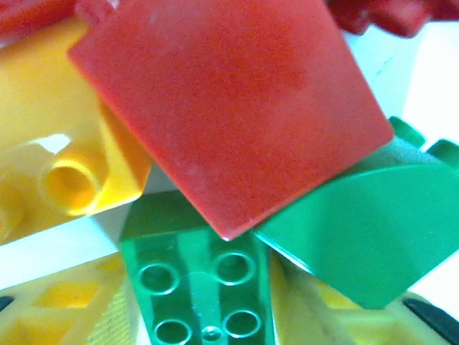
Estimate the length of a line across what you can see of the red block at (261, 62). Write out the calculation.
Real size ~ 3.0 cm
Opposite edges: (141, 142), (330, 17)
Size in the image = sqrt((330 - 141)**2 + (142 - 17)**2) = 227 px
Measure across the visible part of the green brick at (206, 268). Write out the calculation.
Real size ~ 3.1 cm
Opposite edges: (128, 275), (267, 264)
Size in the image = sqrt((267 - 128)**2 + (275 - 264)**2) = 139 px
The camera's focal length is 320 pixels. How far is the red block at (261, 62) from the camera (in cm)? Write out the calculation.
Distance from the camera = focal length * real size / size in the image = 320 * 3.0 / 227 = 4.2 cm
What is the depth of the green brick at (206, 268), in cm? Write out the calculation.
Distance from the camera = focal length * real size / size in the image = 320 * 3.1 / 139 = 7.1 cm
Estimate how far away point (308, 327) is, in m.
0.065
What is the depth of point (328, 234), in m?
0.052
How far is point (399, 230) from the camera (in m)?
0.051
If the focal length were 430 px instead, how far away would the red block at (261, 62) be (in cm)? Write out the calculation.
Distance from the camera = focal length * real size / size in the image = 430 * 3.0 / 227 = 5.7 cm
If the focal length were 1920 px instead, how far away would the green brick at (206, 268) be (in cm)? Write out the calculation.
Distance from the camera = focal length * real size / size in the image = 1920 * 3.1 / 139 = 42.8 cm
